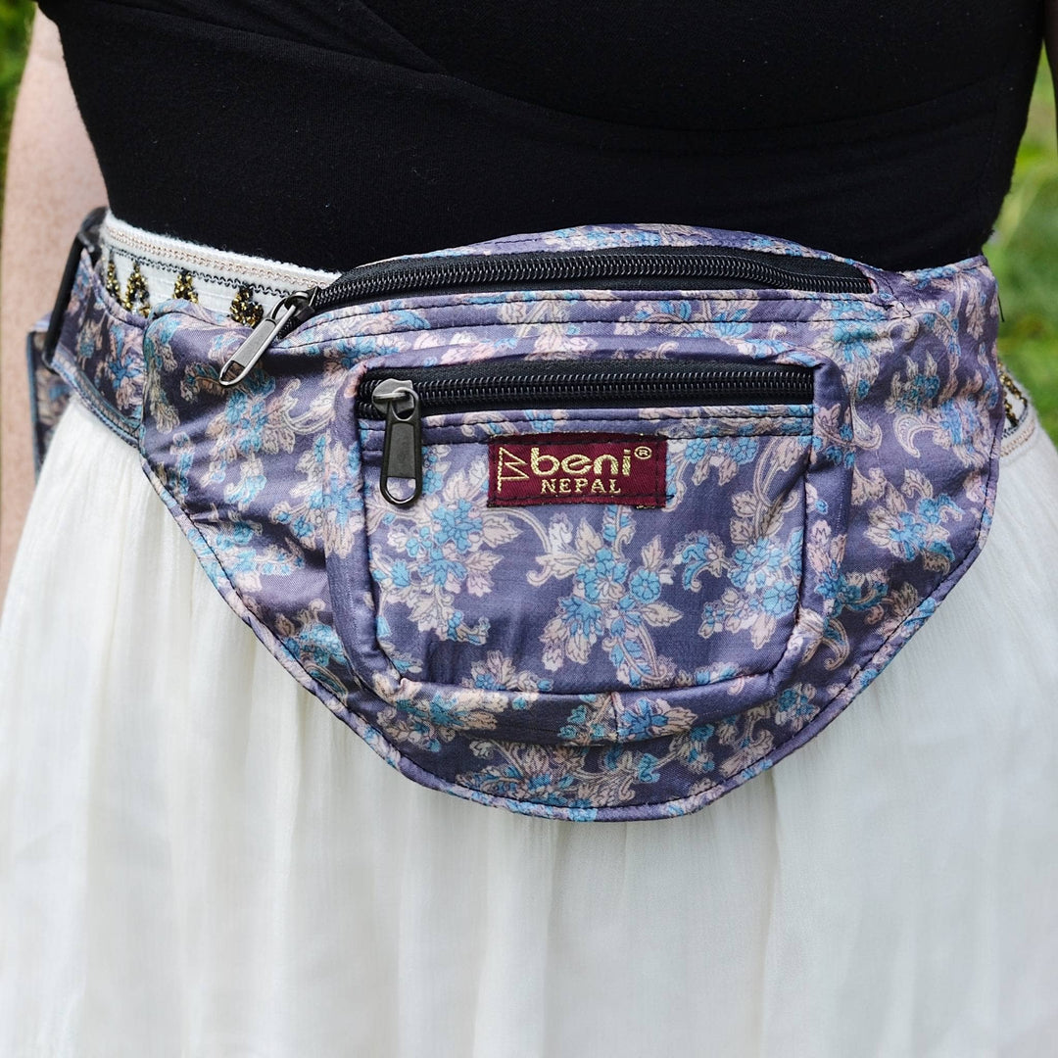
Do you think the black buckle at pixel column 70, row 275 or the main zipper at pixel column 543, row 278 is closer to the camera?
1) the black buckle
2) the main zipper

2)

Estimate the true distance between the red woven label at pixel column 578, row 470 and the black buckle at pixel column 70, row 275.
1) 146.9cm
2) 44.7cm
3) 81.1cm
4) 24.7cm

4)

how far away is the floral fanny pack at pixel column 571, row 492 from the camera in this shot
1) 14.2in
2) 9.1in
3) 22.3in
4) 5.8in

3)

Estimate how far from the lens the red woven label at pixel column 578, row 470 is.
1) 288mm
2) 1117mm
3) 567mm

3)

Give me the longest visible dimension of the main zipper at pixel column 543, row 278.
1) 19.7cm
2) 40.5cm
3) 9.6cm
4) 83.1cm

1)

